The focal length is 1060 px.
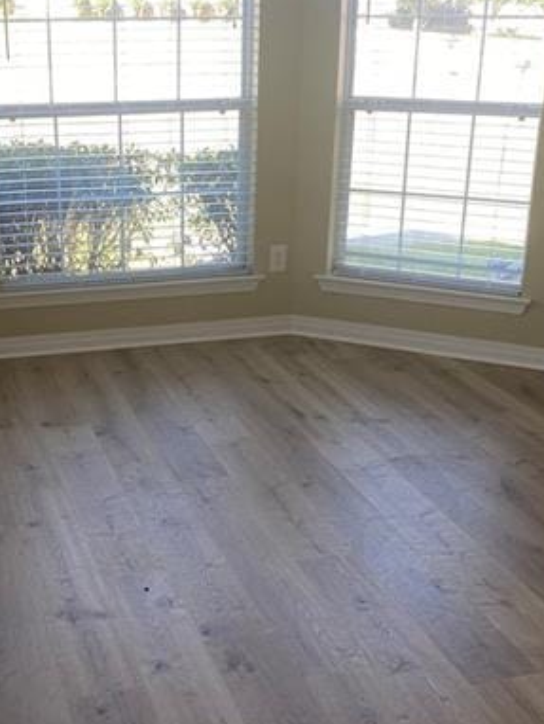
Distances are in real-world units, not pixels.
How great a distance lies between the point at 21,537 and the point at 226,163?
2.27 meters

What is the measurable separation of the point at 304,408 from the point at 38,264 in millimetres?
1391

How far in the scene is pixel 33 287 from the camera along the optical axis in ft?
15.4

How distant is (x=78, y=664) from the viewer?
2.53m

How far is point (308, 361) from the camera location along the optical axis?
475 centimetres

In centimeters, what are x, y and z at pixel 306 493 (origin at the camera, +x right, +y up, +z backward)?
(11, -44, -351)

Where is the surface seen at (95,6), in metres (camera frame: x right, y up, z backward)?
(-0.72, 1.44, -4.41)

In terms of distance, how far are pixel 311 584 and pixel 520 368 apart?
2096 millimetres

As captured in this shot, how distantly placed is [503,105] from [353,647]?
264 centimetres

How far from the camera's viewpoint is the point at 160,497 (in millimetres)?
3430

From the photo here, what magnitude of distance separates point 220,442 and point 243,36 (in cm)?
186

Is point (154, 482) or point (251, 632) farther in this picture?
point (154, 482)

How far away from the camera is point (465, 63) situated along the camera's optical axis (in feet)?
14.8

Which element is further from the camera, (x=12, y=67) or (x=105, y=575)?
(x=12, y=67)

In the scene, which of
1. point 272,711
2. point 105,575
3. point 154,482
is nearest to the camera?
point 272,711

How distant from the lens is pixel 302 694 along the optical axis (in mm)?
2468

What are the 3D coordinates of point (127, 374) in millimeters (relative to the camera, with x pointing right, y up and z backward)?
(-621, -54, -4539)

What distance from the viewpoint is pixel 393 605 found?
9.40ft

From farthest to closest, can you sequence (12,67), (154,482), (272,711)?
(12,67) > (154,482) > (272,711)

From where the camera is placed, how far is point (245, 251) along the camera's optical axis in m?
4.99

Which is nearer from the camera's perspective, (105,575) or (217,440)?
(105,575)

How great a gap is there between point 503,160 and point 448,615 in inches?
92.3

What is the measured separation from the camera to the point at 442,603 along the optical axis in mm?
2885
